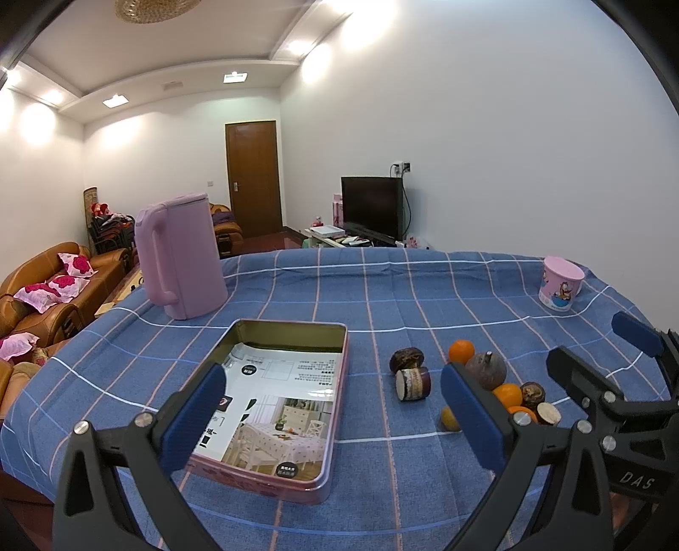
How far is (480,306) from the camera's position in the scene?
416 millimetres

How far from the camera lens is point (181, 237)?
0.377 metres

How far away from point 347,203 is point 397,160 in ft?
2.010

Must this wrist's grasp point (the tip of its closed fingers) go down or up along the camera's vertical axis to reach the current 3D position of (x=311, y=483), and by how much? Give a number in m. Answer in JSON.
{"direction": "down", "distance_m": 0.090}

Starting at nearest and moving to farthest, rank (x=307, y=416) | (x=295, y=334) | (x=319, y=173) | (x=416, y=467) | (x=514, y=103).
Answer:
(x=416, y=467) < (x=307, y=416) < (x=295, y=334) < (x=514, y=103) < (x=319, y=173)

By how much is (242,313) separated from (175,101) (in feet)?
14.986

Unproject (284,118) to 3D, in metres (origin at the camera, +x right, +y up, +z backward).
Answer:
(-0.769, 2.766, -3.489)

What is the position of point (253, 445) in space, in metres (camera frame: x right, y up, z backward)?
(-0.072, -0.144, -0.202)

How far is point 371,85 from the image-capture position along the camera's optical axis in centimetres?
162.6

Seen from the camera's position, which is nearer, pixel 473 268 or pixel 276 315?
pixel 276 315

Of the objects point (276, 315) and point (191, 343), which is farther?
point (276, 315)

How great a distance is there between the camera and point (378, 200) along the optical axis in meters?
1.789

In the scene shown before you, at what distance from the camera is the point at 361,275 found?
0.497 metres

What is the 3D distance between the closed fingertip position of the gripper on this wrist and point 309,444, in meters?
0.130

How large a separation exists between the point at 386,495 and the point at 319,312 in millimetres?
307

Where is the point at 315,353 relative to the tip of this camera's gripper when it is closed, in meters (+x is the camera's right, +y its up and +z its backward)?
(-0.021, -0.047, -0.196)

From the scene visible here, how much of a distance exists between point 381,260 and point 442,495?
0.426 m

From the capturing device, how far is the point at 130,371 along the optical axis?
27.4cm

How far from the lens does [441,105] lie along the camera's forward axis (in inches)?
45.79

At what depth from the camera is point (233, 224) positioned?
128.46 inches

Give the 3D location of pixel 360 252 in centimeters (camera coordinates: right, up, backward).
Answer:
(5.9, 7.6, -52.3)

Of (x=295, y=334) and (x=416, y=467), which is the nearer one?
(x=416, y=467)

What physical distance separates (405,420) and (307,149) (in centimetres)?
342.6

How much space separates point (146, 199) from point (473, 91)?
4.342 metres

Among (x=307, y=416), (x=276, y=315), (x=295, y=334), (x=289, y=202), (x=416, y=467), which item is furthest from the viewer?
(x=289, y=202)

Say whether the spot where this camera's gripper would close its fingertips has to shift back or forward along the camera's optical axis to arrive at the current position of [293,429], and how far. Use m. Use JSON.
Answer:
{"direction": "forward", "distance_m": 0.090}

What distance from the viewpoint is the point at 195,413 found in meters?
0.076
